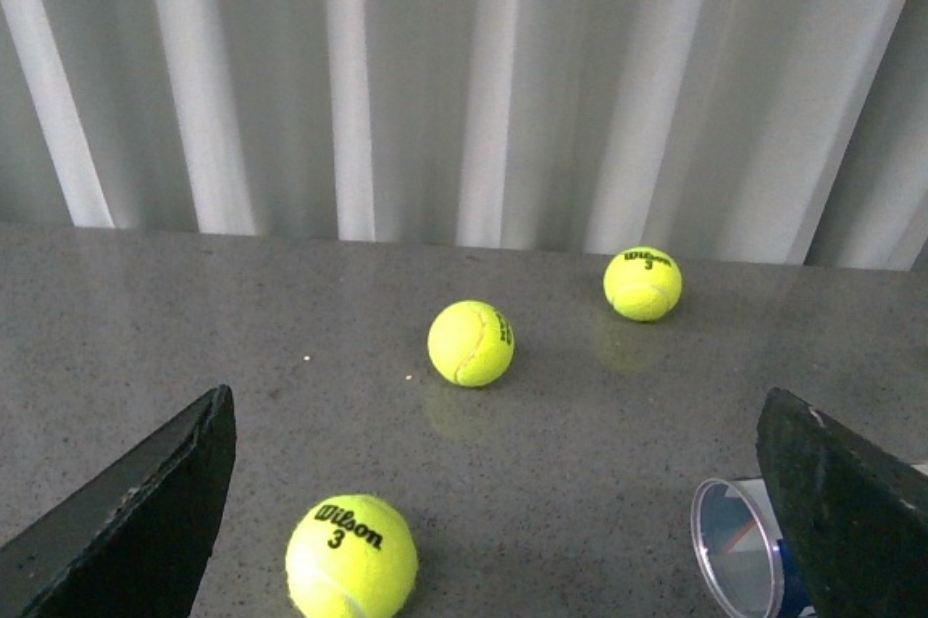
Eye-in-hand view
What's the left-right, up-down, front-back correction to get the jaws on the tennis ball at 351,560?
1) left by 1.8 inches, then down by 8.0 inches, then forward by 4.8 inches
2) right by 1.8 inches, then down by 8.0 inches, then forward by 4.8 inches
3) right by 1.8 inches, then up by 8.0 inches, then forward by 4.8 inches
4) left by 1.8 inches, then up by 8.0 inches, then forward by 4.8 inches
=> 1) left by 1.8 inches, then down by 8.0 inches, then forward by 4.8 inches
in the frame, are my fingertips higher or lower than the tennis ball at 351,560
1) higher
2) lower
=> 1) higher
